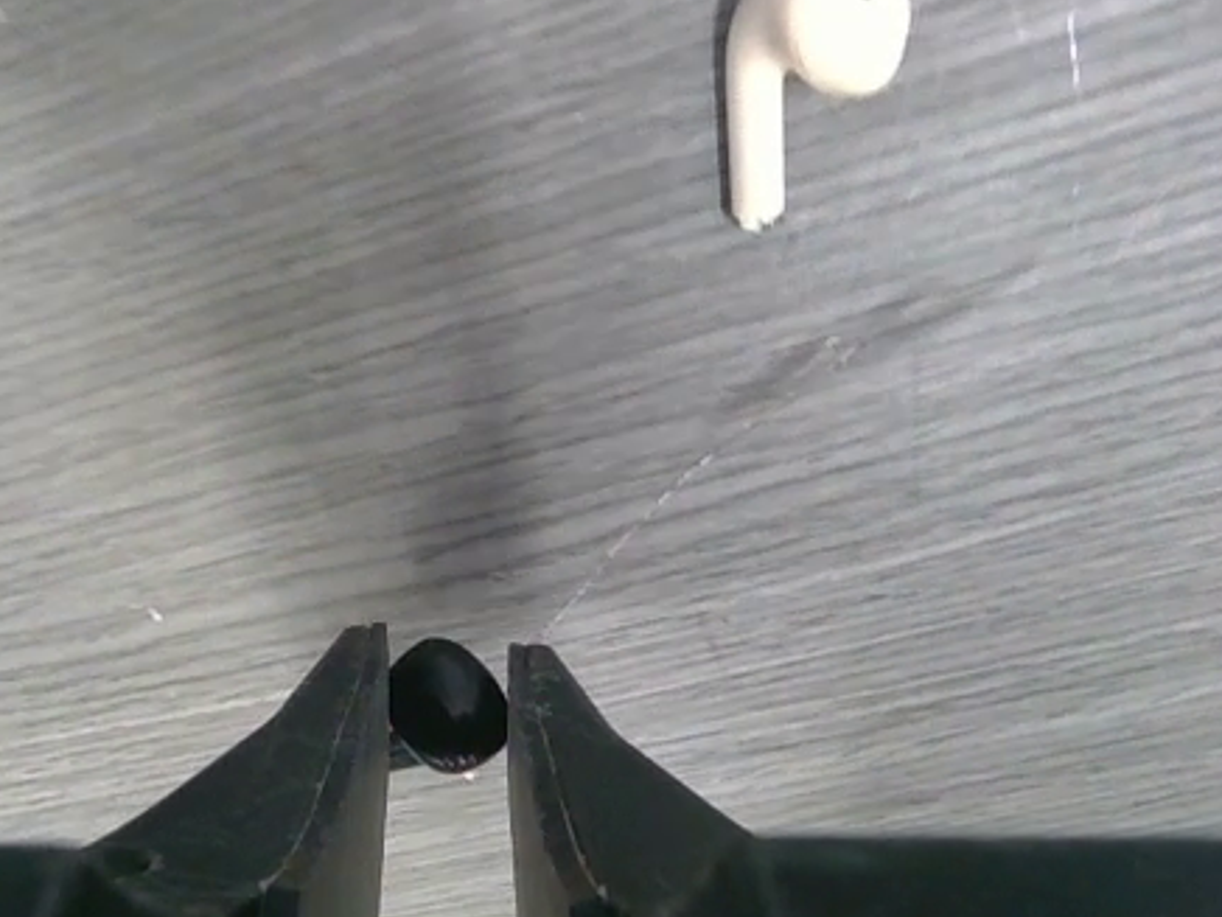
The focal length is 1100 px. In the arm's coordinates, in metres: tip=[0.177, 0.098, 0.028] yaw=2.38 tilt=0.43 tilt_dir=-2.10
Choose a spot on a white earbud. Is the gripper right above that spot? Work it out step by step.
White earbud: at (819, 18)
Where the gripper would land: (446, 669)
Offset right in the image ≈ 0.037 m
Offset up in the image ≈ 0.081 m
Image right, in the arm's axes = (cos(yaw), sin(yaw)) = (cos(2.38), sin(2.38)) = (-0.724, 0.690)
Image up, in the arm's axes = (-sin(yaw), cos(yaw)) = (-0.690, -0.724)
Move = offset right * image right + offset up * image up = 0.037 * (-0.724, 0.690) + 0.081 * (-0.690, -0.724) = (-0.083, -0.033) m
Goal = tip + move = (0.177, 0.098) + (-0.083, -0.033) = (0.094, 0.065) m
Length of the move = sqrt((-0.083)^2 + (-0.033)^2) = 0.089 m
Lined up (within 0.02 m)? 0.089 >= 0.02, so no
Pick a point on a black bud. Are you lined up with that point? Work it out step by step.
Black bud: at (447, 705)
Where the gripper would land: (446, 669)
Offset right in the image ≈ 0.001 m
Offset up in the image ≈ -0.002 m
Image right, in the arm's axes = (cos(yaw), sin(yaw)) = (cos(2.38), sin(2.38)) = (-0.724, 0.690)
Image up, in the arm's axes = (-sin(yaw), cos(yaw)) = (-0.690, -0.724)
Move = offset right * image right + offset up * image up = 0.001 * (-0.724, 0.690) + (-0.002) * (-0.690, -0.724) = (0.001, 0.002) m
Goal = tip + move = (0.177, 0.098) + (0.001, 0.002) = (0.178, 0.100) m
Length of the move = sqrt(0.001^2 + 0.002^2) = 0.002 m
Lined up (within 0.02 m)? 0.002 < 0.02, so yes
